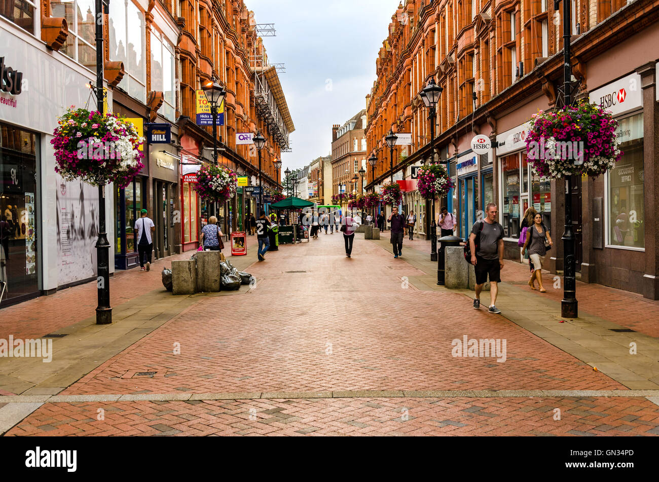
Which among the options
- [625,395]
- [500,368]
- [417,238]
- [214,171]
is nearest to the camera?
[625,395]

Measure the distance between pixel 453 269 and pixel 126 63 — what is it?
13.3 m

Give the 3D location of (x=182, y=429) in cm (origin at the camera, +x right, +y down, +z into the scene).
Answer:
(-112, 144, 467)

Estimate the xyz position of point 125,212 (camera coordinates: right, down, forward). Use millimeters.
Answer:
(-6783, -946, 20391)

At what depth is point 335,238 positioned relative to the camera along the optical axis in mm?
47312

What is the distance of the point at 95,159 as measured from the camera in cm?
969

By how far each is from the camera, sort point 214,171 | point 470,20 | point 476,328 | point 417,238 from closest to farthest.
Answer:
point 476,328 → point 214,171 → point 470,20 → point 417,238

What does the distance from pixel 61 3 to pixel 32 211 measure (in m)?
5.18

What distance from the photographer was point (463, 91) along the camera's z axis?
97.5 feet

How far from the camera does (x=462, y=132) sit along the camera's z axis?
30469 millimetres

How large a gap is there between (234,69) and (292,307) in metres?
39.7

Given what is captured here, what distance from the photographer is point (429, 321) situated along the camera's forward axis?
9.71m

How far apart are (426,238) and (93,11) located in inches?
1073

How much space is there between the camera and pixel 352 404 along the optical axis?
5.33 metres

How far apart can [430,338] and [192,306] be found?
519 centimetres

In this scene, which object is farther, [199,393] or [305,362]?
[305,362]

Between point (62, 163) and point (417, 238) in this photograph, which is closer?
point (62, 163)

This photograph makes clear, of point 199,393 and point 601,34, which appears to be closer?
point 199,393

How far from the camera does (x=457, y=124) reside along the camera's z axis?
3050 cm

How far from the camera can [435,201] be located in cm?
3922

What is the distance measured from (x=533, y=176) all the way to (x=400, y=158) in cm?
3404

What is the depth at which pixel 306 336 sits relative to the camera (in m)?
8.52

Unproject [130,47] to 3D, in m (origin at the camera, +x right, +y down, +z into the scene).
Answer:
(-6.77, -6.57, 20.81)
